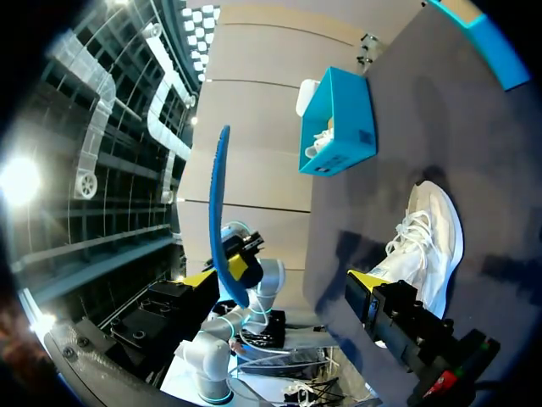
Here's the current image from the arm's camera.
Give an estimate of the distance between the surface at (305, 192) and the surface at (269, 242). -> Approx. 64cm.
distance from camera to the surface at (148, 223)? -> Approx. 584cm.
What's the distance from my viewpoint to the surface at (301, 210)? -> Approx. 179cm.
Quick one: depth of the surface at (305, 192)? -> Approx. 183cm.
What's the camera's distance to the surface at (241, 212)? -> Approx. 171cm.
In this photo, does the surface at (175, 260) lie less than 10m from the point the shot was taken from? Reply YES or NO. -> YES.
